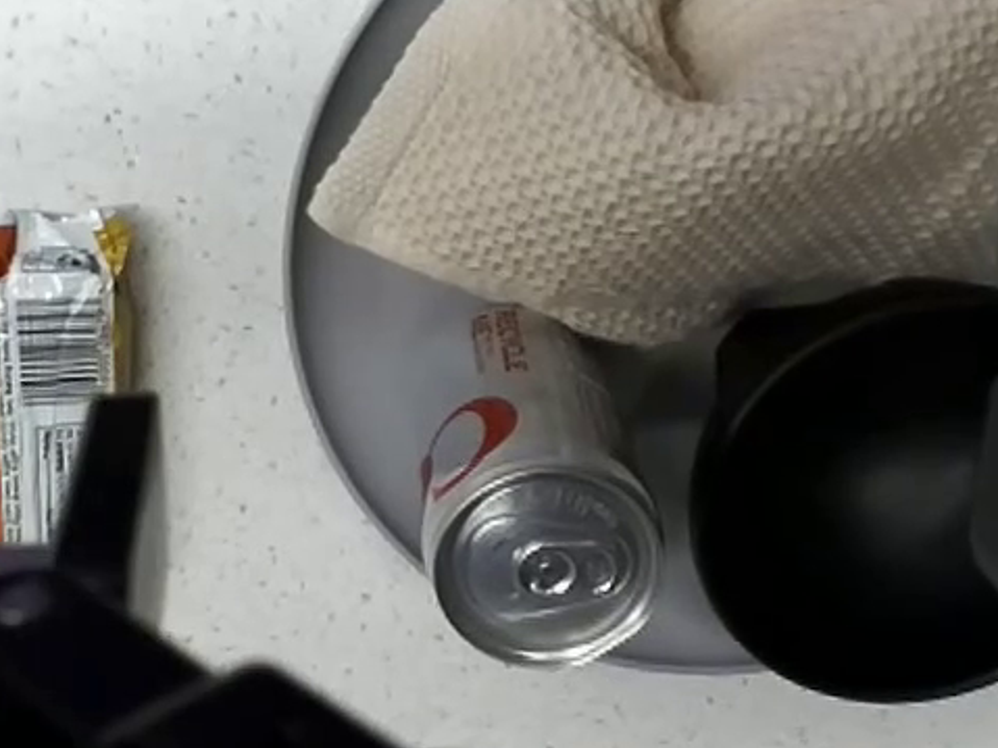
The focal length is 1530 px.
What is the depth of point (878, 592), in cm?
44.2
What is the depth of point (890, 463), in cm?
44.6
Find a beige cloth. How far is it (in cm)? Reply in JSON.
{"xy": [771, 82], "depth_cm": 36.9}
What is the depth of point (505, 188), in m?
0.387
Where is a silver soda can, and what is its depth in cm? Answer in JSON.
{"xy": [546, 559], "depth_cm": 37.0}
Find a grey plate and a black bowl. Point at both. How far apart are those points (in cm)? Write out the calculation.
Grey plate: at (376, 378), depth: about 45.4 cm
Black bowl: at (859, 519), depth: about 45.0 cm
Offset in the image plane: about 14.8 cm
Depth offset = 45.4 - 45.0 = 0.4 cm
Straight-line distance = sqrt(offset in the image plane^2 + depth offset^2) = sqrt(14.8^2 + 0.4^2) = 14.8 cm
